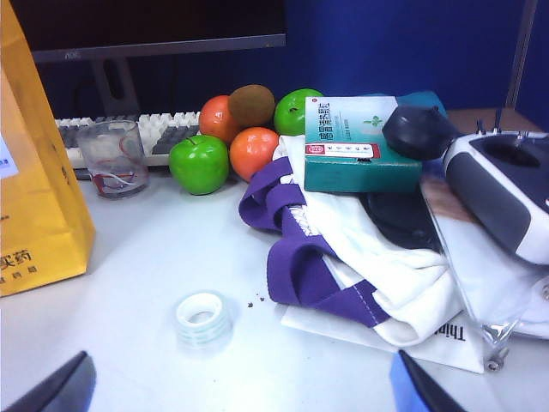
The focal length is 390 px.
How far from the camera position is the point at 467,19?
621 millimetres

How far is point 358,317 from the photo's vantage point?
291 millimetres

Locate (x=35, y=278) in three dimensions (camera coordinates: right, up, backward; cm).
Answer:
(-23.5, -7.1, -37.8)

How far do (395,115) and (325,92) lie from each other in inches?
13.55

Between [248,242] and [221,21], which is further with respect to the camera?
[221,21]

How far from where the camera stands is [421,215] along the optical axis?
0.353 metres

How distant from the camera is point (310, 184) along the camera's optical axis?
1.251ft

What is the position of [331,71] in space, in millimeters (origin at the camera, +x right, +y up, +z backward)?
(91, 231, -680)

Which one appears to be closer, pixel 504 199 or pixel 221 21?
pixel 504 199

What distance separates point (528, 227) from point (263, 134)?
0.327 m

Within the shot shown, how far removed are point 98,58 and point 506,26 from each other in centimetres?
63.0

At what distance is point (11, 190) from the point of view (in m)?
0.334

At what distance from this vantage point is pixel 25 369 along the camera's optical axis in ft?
0.978

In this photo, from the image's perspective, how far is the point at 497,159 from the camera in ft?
1.107

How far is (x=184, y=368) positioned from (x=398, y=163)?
0.822 ft

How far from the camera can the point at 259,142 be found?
20.00 inches

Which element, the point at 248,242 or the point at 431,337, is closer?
the point at 431,337
